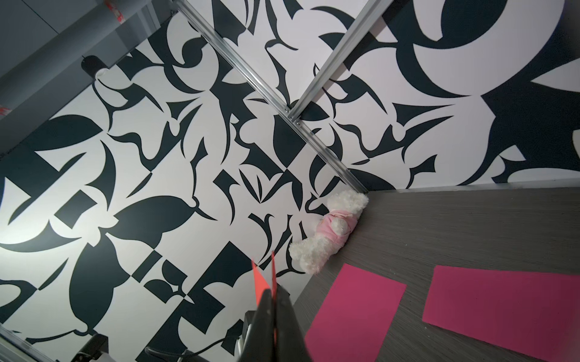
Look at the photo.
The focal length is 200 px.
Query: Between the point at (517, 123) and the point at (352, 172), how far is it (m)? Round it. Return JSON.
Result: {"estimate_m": 0.46}
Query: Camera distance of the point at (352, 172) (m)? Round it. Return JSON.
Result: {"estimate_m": 0.77}
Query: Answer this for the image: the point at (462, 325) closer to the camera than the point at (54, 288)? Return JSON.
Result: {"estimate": true}
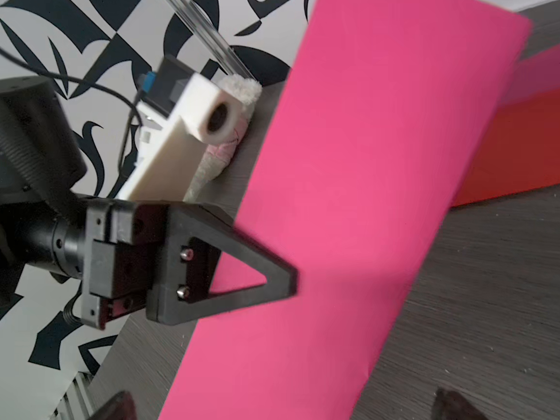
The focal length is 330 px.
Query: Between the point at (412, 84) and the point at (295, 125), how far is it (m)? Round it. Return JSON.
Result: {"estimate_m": 0.06}
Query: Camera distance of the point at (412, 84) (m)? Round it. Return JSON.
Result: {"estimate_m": 0.15}
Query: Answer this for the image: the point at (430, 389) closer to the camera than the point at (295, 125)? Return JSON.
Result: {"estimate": false}
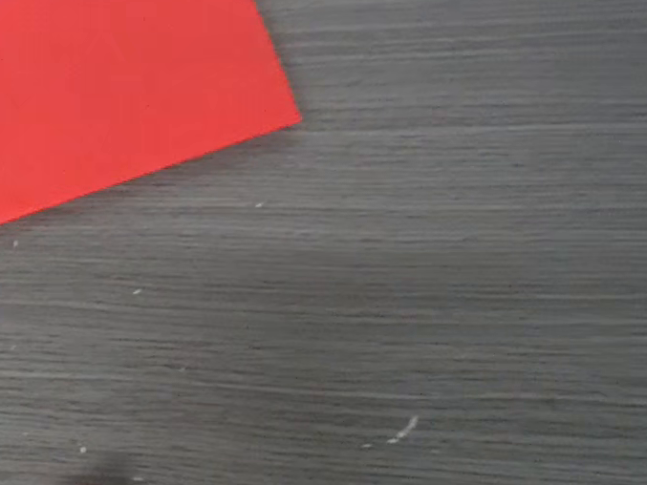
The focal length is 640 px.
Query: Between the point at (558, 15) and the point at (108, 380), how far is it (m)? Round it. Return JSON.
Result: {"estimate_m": 0.22}
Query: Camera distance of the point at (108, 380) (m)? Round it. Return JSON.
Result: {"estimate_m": 0.21}
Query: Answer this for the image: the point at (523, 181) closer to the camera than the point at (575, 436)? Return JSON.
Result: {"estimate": false}
